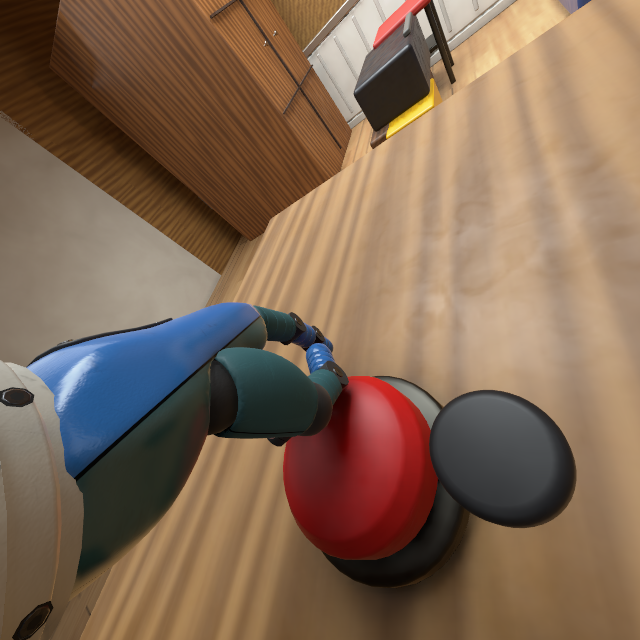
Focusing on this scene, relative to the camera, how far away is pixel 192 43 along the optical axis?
5.881 feet

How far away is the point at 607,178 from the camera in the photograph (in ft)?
0.571

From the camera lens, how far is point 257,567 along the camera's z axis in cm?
19.0

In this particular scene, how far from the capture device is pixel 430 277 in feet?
0.738

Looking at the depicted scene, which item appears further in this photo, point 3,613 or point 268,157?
point 268,157

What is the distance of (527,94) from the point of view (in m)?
0.265

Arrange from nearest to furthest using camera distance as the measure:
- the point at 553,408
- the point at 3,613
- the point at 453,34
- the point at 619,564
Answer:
1. the point at 3,613
2. the point at 619,564
3. the point at 553,408
4. the point at 453,34

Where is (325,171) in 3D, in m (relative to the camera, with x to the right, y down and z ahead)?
(0.046, -1.250, 2.344)

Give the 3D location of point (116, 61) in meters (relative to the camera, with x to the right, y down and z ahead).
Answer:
(-1.438, -1.826, 1.967)

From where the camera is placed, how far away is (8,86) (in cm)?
219.3

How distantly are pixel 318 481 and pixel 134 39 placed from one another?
9.349 feet

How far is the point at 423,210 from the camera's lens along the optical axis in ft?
0.903

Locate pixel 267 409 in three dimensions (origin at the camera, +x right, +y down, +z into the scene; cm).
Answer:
(-1.6, 2.8, 8.7)

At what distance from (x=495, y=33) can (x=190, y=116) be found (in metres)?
2.320

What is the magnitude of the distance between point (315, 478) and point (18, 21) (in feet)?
13.807

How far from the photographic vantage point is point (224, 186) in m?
2.661

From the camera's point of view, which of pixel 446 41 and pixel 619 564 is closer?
pixel 619 564

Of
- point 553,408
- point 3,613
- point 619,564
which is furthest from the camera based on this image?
point 553,408

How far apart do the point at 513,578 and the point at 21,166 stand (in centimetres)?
339.8

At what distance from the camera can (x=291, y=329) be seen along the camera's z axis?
0.167 metres

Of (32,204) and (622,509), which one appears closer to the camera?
(622,509)

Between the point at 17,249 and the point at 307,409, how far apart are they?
9.840 feet

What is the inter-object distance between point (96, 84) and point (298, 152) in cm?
160.1
